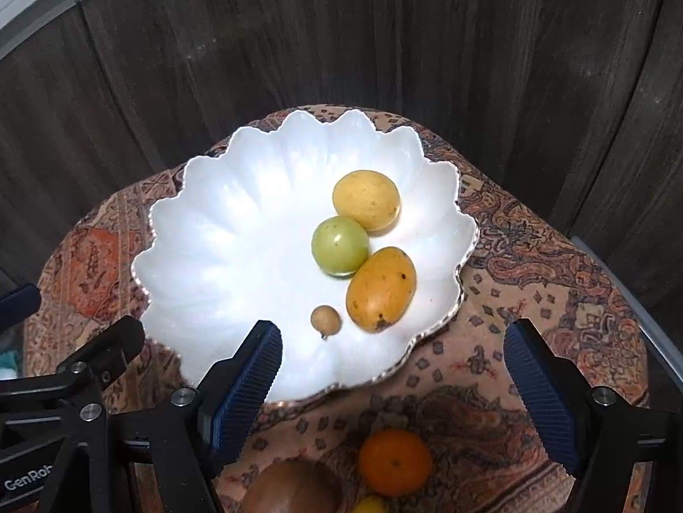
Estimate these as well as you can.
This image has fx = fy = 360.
- Along the viewing direction, how far away is the white scalloped bowl at pixel (204, 247) in cm? Return JSON.
- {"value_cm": 30.4}
- Which is the more faraway one, the dark wood cabinet at pixel (502, 34) or the kiwi at pixel (290, 502)? Return JSON.
- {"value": "dark wood cabinet"}
- Does the mango at pixel (380, 288) fit in 3 centimeters of space side to side? Return JSON.
- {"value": false}
- Which has the larger depth value, the lemon at pixel (366, 201) or the mango at pixel (380, 288)? Return JSON.
- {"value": "lemon"}
- Can you estimate how far the lemon at pixel (366, 201) is from the green fruit at pixel (340, 247) in cm? Return JSON.
- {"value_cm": 4.6}
